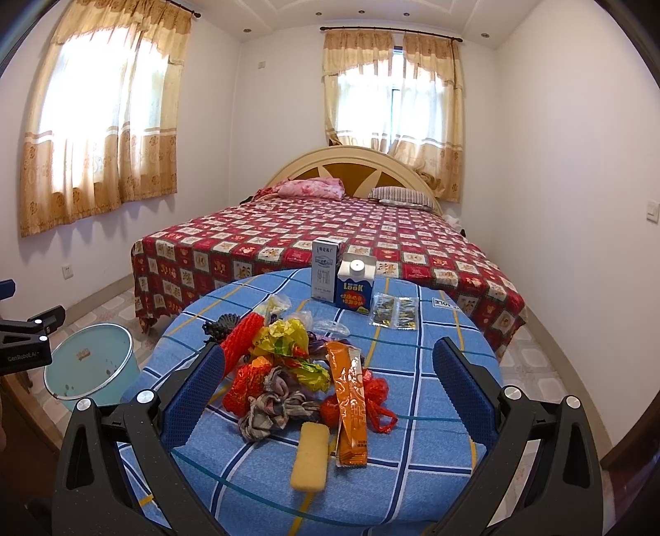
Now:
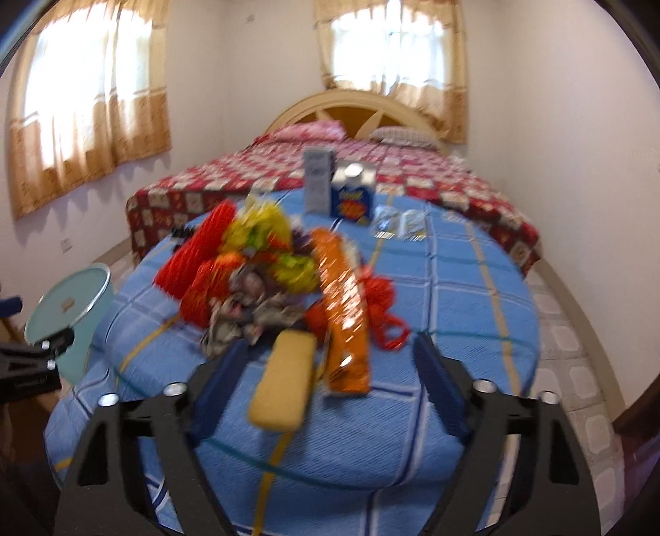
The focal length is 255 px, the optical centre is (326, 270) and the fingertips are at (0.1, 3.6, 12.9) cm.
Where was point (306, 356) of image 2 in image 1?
[324, 443]
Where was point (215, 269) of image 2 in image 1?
[252, 374]
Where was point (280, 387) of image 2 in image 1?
[309, 465]
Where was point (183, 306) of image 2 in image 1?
[226, 401]
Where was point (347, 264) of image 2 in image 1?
[353, 371]
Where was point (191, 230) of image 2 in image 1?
[223, 329]
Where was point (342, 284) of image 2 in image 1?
[349, 388]
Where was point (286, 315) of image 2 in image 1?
[305, 407]
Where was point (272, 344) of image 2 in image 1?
[298, 432]
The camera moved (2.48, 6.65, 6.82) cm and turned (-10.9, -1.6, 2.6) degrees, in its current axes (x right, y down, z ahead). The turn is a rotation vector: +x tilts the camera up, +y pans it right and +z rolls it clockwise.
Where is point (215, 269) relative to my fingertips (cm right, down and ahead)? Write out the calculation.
In image 1: (252, 374)
Lens distortion: too large to triangulate
Depth ≈ 20.1 cm
Right of the camera ≈ -9.3 cm
Down from the camera ≈ 0.0 cm
Offset = (right, down, depth) - fingertips = (-9.3, 0.0, 20.1) - (0.1, 3.6, 12.9) = (-9.4, -3.6, 7.2) cm
Between the fingers? no
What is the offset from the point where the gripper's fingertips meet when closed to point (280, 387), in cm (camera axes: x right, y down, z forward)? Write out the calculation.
In image 1: (309, 465)
Lens distortion: noticeable, but triangulation still works here
Corrected for the turn = (309, 465) rotated by (10.9, 1.6, -2.6) degrees = (325, 397)
Parallax in x = 325 - 280 = 45 px
Pixels from centre = 325 - 326 = -1 px
Depth = (focal length · move right - pixels from centre · move ahead) / parallax = (255 · 2.48 - (-1) · 6.82) / 45 = (632.4 - (-6.82)) / 45 = 639.22 / 45 = 14.2 cm
Right of the camera ≈ -2.8 cm
Down from the camera ≈ 7.1 cm
Offset = (right, down, depth) - fingertips = (-2.8, 7.1, 14.2) - (0.1, 3.6, 12.9) = (-2.9, 3.5, 1.3) cm
Between the fingers? no
